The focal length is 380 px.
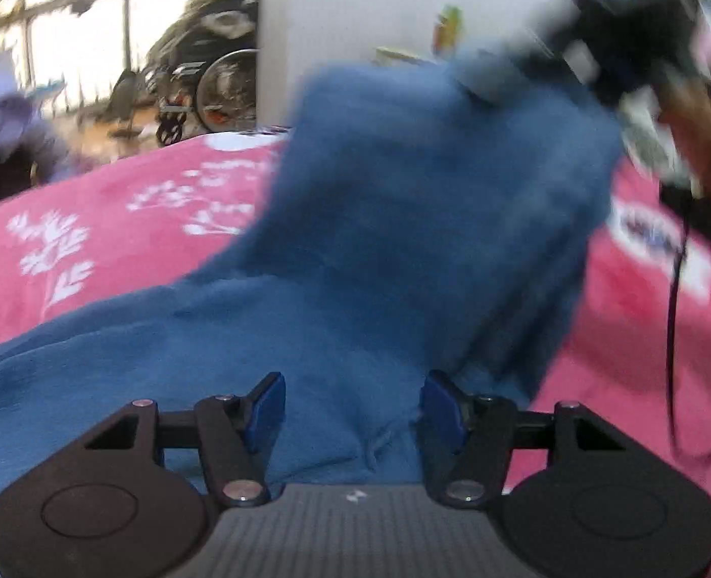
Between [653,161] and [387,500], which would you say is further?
[653,161]

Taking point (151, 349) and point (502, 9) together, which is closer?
point (151, 349)

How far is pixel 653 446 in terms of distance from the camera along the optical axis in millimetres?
173

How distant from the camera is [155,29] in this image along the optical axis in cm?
194.4

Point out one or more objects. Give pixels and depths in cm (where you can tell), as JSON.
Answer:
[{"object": "wheelchair", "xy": [210, 81], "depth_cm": 154.1}, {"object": "blue garment", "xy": [402, 259]}, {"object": "pink floral blanket", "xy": [98, 228], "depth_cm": 27.6}]

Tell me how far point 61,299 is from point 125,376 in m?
0.12

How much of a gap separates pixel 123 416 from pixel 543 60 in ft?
0.65

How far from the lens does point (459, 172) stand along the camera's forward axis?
14.8 centimetres

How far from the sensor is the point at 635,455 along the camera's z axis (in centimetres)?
5.9

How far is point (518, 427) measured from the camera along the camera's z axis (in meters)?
0.09

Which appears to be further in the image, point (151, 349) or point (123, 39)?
point (123, 39)

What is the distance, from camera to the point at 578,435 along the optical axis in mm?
79

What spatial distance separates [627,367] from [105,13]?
309.2 cm

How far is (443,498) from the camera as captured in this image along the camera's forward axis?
2.28 inches

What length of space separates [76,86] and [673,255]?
3.15m

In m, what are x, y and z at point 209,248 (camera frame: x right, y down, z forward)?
(-0.110, -0.031, 0.270)

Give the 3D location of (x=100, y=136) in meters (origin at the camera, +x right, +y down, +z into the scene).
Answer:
(-1.430, -0.861, 1.635)

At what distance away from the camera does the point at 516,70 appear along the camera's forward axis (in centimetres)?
13.1
